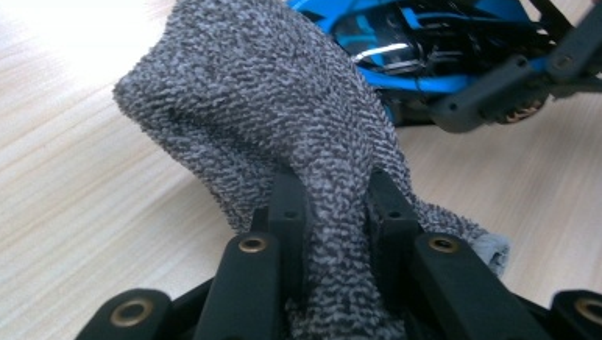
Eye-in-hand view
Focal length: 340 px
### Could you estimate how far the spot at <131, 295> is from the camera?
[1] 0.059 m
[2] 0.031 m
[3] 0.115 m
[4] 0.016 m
1

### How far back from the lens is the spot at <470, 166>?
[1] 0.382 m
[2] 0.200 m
2

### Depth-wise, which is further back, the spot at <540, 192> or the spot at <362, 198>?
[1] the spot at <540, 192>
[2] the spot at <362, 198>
1

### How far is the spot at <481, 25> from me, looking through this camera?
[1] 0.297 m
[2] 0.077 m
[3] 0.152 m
3

